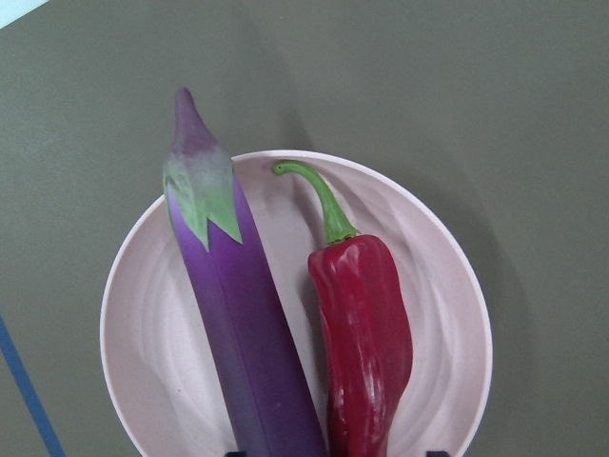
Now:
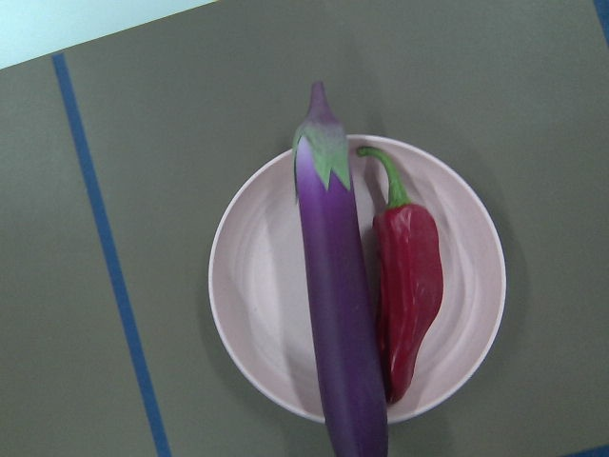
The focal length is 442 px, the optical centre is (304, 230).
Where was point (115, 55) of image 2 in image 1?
out of view
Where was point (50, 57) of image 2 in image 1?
out of view
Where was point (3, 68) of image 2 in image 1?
out of view
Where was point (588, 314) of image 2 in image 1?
out of view
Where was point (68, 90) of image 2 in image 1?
out of view
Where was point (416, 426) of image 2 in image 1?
out of view
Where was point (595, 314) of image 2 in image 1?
out of view
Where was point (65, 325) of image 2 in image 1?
out of view
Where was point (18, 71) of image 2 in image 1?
out of view
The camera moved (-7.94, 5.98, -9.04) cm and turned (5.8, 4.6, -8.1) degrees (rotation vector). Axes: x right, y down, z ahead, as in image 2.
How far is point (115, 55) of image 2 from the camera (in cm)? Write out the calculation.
In image 1: out of view, so can't triangulate
Depth ≈ 34.7 cm
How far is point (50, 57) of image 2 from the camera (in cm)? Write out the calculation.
In image 1: out of view, so can't triangulate
Depth ≈ 35.0 cm
